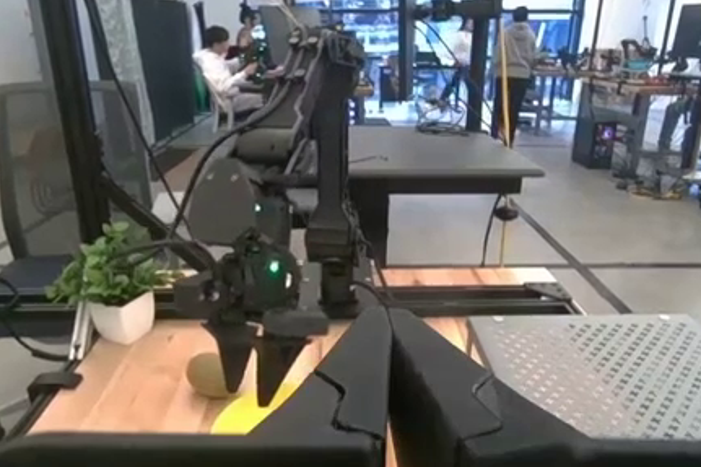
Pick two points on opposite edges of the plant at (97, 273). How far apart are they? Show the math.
Real span ≈ 9.3 cm
Edge pixels: (80, 251), (122, 304)
Span in pixels = √((122 - 80)² + (304 - 251)²) = 68 px
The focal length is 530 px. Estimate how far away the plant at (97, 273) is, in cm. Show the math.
Distance from the camera = focal length · real span / span in pixels = 530 · 9.3 / 68 = 72.5 cm
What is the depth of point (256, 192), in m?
0.469
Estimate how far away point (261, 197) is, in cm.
48.5
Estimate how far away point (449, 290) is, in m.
0.924
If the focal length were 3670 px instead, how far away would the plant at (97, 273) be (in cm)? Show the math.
Distance from the camera = focal length · real span / span in pixels = 3670 · 9.3 / 68 = 501.9 cm
